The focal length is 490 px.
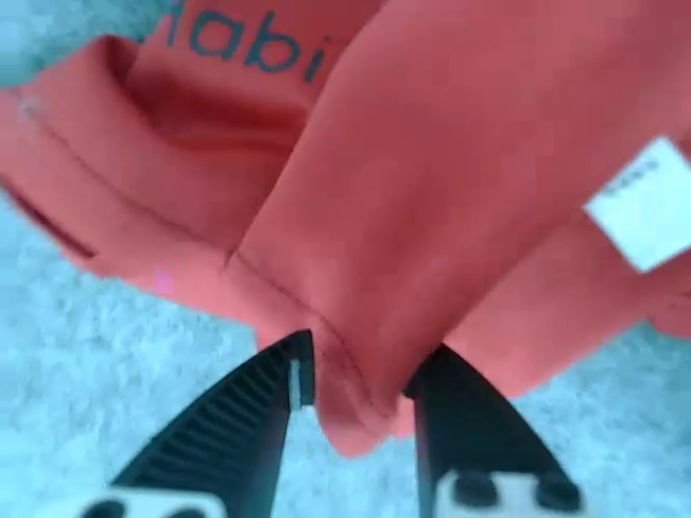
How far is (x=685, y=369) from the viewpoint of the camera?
0.561ft

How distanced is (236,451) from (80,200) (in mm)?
91

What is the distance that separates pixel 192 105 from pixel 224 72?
14 millimetres

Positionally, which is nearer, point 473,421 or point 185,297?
point 473,421

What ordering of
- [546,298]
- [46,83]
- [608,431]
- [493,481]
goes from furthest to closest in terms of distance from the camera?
[608,431]
[546,298]
[46,83]
[493,481]

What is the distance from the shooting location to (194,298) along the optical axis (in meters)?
0.16

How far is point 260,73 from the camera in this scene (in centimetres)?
13.4

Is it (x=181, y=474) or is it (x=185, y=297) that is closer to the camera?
(x=181, y=474)

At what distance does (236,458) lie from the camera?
89 mm

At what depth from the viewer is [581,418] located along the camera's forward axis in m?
0.18

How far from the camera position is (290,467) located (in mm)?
189

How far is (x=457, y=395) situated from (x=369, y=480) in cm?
10.7

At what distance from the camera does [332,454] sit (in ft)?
0.61

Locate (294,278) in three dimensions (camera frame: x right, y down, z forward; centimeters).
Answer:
(-1.5, 0.6, 14.9)

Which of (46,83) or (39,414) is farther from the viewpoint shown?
(39,414)

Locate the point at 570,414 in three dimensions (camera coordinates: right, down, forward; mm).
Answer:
(83, 56, 178)

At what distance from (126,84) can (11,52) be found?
3.6 cm

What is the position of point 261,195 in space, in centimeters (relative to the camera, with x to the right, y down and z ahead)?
(-2.5, -1.9, 14.6)

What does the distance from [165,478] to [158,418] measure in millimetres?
110

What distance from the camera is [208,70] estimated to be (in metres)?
0.13

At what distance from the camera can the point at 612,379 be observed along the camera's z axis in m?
0.17

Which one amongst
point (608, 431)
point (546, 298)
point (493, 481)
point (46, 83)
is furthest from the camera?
point (608, 431)

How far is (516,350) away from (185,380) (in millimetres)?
116
